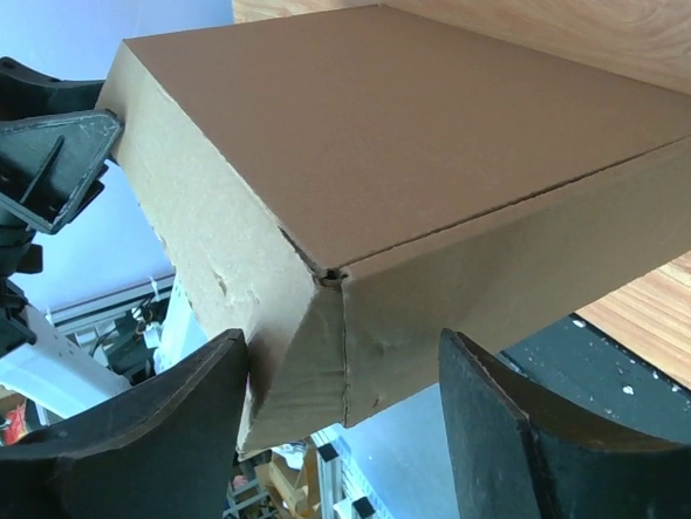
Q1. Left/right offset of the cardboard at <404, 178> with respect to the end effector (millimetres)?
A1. right 24

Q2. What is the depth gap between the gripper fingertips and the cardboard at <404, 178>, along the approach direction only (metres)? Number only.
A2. 0.035

